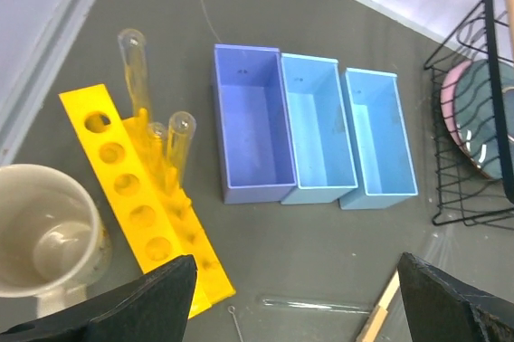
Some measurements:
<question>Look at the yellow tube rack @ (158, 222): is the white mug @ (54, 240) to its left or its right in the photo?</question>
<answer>Left.</answer>
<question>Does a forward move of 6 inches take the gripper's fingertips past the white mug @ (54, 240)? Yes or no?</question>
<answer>Yes.</answer>
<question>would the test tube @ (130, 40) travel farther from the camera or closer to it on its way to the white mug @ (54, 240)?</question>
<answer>Farther.</answer>
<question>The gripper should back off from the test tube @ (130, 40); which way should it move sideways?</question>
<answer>Right.</answer>
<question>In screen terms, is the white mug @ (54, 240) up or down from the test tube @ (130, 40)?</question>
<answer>Down.</answer>
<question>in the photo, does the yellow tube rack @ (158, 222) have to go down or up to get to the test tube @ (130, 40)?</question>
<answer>Up.</answer>
